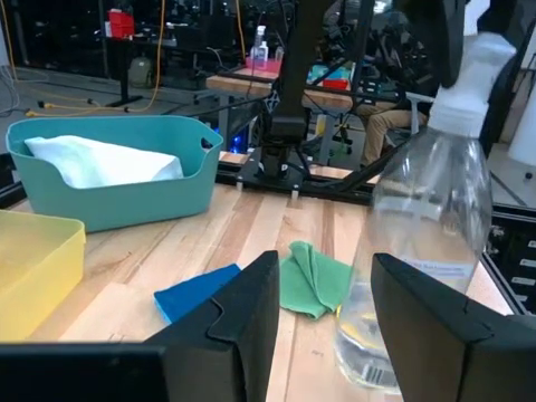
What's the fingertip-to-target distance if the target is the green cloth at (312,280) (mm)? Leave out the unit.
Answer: 363
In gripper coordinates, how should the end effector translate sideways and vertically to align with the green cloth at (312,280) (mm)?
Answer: 8 right, 193 down
